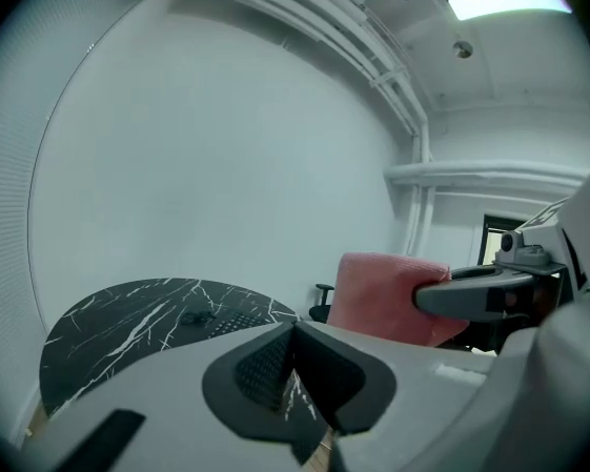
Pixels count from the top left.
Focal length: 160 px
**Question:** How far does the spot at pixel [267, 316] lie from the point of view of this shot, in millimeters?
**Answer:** 549

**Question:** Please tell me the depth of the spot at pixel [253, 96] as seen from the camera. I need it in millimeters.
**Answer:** 891

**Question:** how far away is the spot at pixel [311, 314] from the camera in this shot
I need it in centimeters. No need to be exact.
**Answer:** 116

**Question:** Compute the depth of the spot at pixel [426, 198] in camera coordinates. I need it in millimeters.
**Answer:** 1455

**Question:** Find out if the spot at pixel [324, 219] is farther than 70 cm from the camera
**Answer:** yes

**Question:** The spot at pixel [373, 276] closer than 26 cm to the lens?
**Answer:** yes

